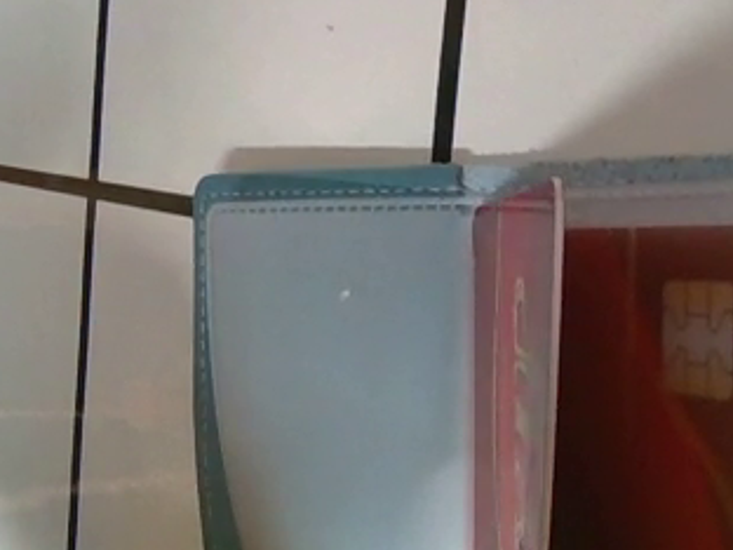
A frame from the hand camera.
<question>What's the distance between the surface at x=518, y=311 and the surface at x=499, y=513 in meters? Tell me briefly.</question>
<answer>Roughly 0.028 metres in a straight line.</answer>
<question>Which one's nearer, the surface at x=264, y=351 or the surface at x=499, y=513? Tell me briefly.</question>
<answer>The surface at x=499, y=513, by the look of it.</answer>
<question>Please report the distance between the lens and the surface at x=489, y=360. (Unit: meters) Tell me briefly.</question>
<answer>Approximately 0.122 metres.</answer>
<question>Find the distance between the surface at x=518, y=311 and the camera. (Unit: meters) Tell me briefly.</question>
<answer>That's 0.113 metres.</answer>
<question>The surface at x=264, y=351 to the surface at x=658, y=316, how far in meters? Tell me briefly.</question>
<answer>They're about 0.076 metres apart.</answer>
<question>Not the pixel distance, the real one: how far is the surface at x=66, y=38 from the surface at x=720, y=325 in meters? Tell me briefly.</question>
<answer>Roughly 0.169 metres in a straight line.</answer>
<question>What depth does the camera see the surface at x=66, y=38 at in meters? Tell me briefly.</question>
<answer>The depth is 0.215 metres.</answer>
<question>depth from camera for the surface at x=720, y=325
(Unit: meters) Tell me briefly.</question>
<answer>0.090 metres.</answer>
